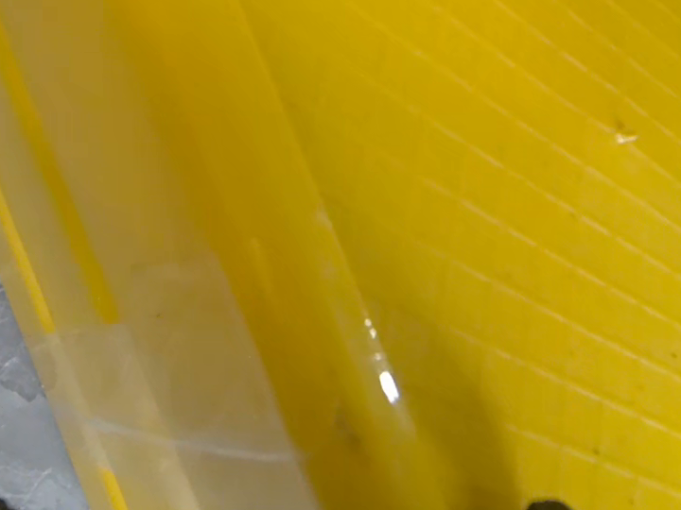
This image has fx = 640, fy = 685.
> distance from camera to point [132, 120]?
9.1 cm
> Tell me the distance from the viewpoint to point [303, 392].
8.9 cm
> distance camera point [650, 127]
15.2 cm
